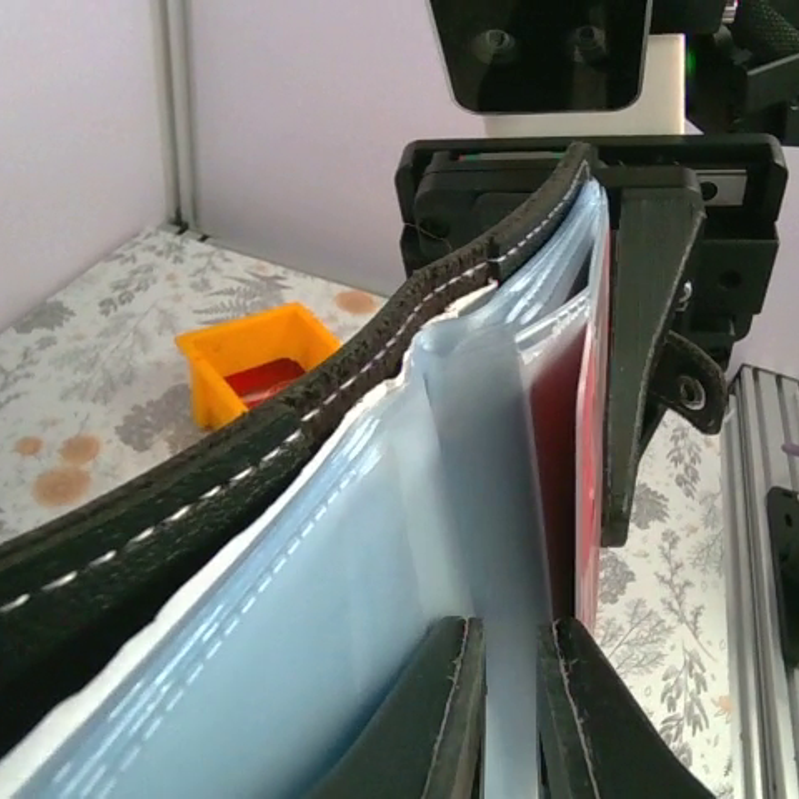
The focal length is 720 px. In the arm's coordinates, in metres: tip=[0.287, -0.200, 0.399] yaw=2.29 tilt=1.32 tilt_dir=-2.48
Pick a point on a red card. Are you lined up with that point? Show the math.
Red card: at (570, 450)
Going straight down, the gripper lands: below the picture
Gap right in the picture ~ 0.006 m
Gap up in the picture ~ 0.028 m
Picture right, in the arm's axes = (cos(yaw), sin(yaw)) = (cos(2.29), sin(2.29)) = (-0.659, 0.752)
Picture up, in the arm's axes = (-sin(yaw), cos(yaw)) = (-0.752, -0.659)
Move = gap right * picture right + gap up * picture up = 0.006 * (-0.659, 0.752) + 0.028 * (-0.752, -0.659) = (-0.025, -0.014) m
Target = tip + move = (0.287, -0.200) + (-0.025, -0.014) = (0.262, -0.214) m
Length of the move = sqrt((-0.025)**2 + (-0.014)**2) = 0.029 m
Lined up (within 0.02 m)? 0.029 >= 0.02, so no
